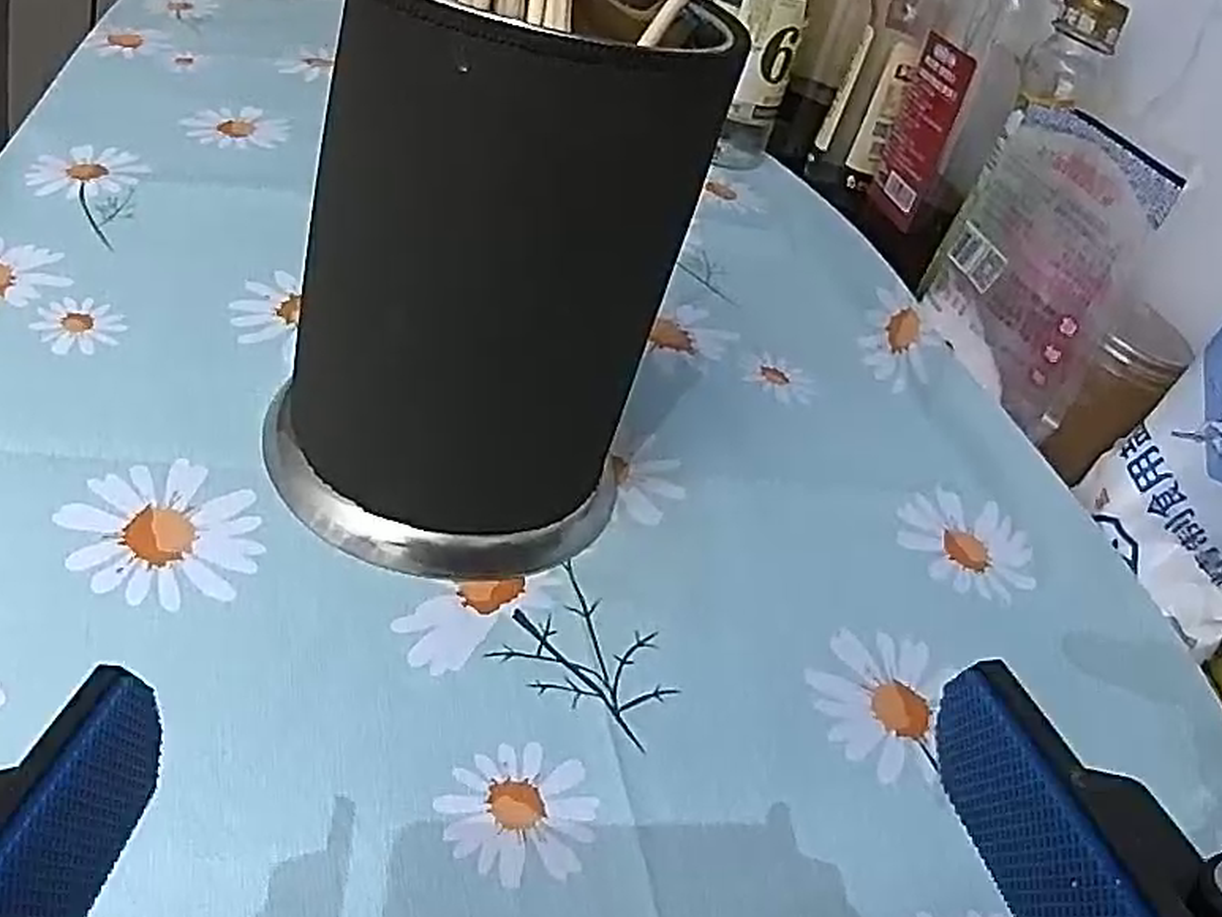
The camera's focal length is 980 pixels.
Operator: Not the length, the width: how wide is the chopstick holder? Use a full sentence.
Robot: To fit around the chopstick holder, the fingers should spread 9.8 cm.
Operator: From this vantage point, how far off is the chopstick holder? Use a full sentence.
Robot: The image puts the chopstick holder at a depth of 23.0 cm.
